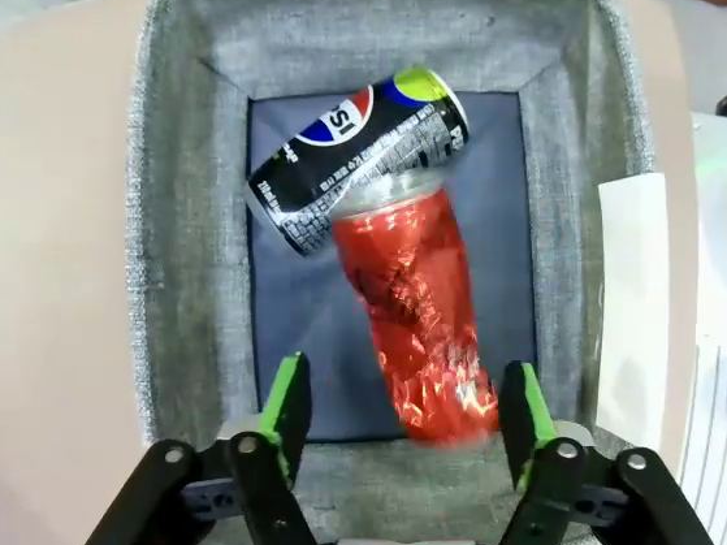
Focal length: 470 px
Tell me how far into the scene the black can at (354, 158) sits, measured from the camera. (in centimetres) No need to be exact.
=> Around 23 centimetres.
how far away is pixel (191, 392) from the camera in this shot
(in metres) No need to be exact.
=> 0.19 metres from the camera.
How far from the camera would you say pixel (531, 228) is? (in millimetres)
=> Its depth is about 257 millimetres.
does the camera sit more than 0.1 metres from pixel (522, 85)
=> yes
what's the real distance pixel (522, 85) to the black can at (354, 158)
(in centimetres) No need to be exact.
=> It's about 11 centimetres.
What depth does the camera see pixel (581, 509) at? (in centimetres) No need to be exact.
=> Maybe 9 centimetres.
